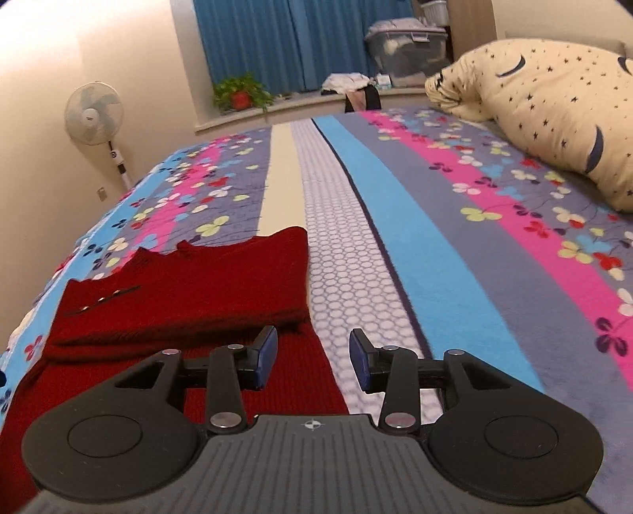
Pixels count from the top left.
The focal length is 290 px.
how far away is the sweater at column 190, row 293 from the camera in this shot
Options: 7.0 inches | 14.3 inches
14.3 inches
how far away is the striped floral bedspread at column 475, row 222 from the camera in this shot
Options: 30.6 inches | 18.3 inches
18.3 inches
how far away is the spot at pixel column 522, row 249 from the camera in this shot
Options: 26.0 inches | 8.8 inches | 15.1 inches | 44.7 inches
15.1 inches
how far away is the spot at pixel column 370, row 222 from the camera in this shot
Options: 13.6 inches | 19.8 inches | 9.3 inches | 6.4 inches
19.8 inches
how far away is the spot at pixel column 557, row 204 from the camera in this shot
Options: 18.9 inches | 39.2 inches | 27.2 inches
18.9 inches
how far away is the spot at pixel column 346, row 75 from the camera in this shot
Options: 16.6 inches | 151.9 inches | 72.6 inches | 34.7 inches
72.6 inches
